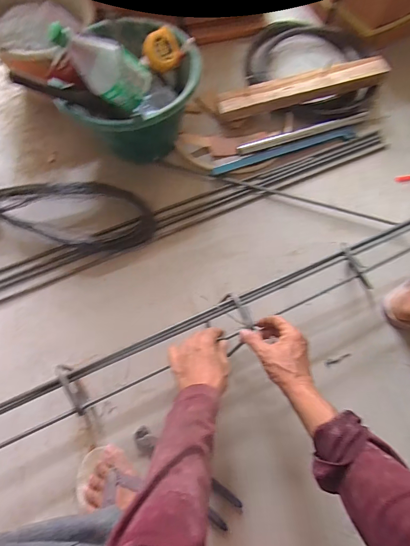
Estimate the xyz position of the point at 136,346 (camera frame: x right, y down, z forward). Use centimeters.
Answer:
(-11.3, 12.2, 52.8)

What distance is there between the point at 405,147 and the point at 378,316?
1.497 ft

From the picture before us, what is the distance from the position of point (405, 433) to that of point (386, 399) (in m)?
0.062

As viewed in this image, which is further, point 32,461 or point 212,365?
point 32,461

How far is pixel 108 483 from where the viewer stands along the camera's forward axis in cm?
53.5

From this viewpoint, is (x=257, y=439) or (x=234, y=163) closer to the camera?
(x=257, y=439)

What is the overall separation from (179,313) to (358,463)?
40.2 centimetres

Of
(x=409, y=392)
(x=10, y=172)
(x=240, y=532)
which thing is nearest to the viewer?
(x=240, y=532)

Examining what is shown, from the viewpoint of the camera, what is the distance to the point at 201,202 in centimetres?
72.4

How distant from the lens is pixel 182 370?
458 mm

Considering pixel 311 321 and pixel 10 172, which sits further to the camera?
pixel 10 172

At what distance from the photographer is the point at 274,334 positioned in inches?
20.81

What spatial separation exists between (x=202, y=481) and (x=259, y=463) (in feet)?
1.015

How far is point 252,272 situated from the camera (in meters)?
0.685

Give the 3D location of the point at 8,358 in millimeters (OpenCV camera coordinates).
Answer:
(-385, 167, 627)

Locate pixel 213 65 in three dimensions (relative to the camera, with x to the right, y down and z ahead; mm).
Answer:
(23, -557, 857)

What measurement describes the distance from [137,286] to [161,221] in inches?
5.98

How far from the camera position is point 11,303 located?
664 millimetres

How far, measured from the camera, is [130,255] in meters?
0.690

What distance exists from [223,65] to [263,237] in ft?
1.652

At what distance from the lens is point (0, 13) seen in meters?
0.705

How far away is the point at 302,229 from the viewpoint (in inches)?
28.59

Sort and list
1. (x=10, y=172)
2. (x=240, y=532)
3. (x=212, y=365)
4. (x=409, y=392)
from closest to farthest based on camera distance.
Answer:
(x=212, y=365)
(x=240, y=532)
(x=409, y=392)
(x=10, y=172)
